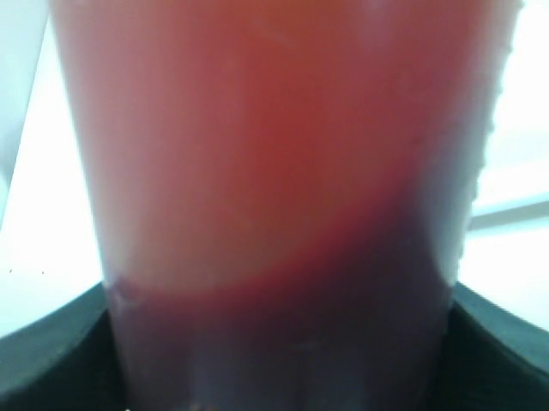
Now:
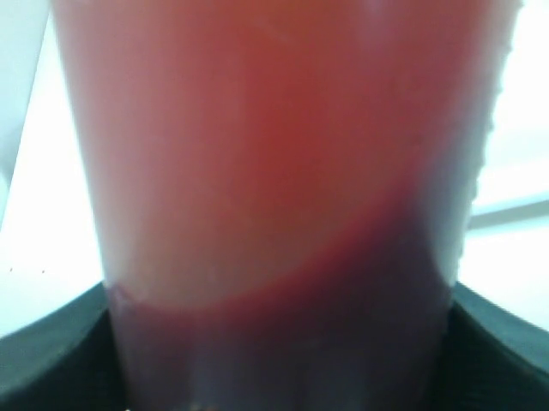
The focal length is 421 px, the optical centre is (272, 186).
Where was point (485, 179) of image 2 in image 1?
[485, 180]
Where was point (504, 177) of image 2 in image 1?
[505, 178]
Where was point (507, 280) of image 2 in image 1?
[507, 280]
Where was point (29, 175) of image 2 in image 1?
[29, 175]
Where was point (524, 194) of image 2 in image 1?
[524, 195]
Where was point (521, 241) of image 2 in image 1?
[522, 242]
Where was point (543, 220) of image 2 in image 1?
[543, 221]
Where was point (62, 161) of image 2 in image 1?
[62, 161]
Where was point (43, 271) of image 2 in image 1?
[43, 272]
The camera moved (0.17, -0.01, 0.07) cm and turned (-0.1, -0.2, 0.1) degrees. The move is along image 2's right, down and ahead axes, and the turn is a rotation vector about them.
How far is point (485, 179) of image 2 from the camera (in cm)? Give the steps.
In image 1: (485, 180)
Lens distortion: small
Without the rotation = (485, 180) rotated by (0.1, 0.2, -0.1) degrees = (487, 179)
Parallax in x = 487 − 485 = 2 px, too small to triangulate
Depth by eye ≈ 20.1 cm
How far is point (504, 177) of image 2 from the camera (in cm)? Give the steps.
In image 1: (505, 178)
Lens distortion: small
Without the rotation = (505, 178) rotated by (0.1, 0.2, -0.1) degrees = (507, 177)
Parallax in x = 507 − 504 = 3 px, too small to triangulate
Depth by eye ≈ 19.7 cm
